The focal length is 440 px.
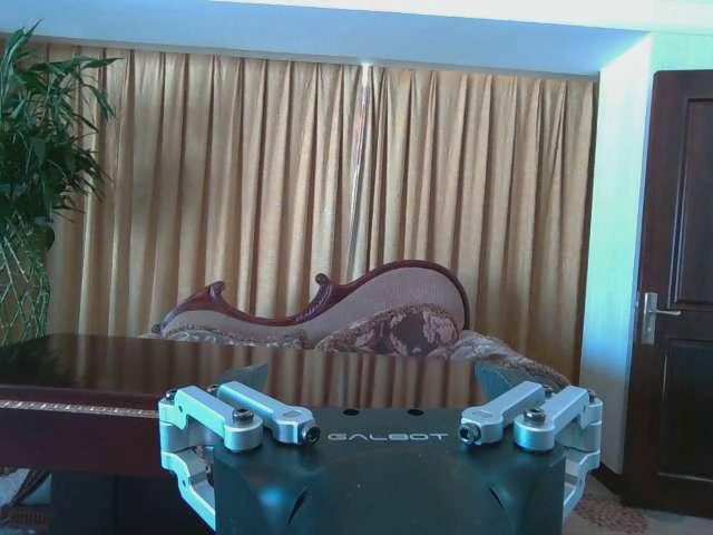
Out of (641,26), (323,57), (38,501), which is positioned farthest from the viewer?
(323,57)

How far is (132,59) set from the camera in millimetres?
2866

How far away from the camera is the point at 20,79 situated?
2.200 metres

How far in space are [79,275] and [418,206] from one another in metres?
2.305

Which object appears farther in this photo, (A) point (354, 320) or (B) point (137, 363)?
(A) point (354, 320)

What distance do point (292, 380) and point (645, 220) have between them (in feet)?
6.335

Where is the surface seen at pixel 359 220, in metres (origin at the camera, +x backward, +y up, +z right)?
(-2.907, 0.334, 0.049)

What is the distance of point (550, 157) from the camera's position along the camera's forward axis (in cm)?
294.8

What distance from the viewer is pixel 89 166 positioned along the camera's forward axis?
240.1 centimetres

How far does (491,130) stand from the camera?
2954 mm

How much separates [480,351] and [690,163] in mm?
1299

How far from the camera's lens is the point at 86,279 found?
286.5 cm

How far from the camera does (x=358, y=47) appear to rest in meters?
2.491

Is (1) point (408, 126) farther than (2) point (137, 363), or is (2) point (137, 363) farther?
(1) point (408, 126)

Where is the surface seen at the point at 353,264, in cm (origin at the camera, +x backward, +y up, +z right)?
(-291.0, 3.8, 1.2)

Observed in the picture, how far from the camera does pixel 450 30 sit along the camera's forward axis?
87.43 inches

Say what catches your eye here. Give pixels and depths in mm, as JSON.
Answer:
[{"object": "table", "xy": [99, 373], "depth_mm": 867}]

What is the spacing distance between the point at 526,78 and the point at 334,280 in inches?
74.26
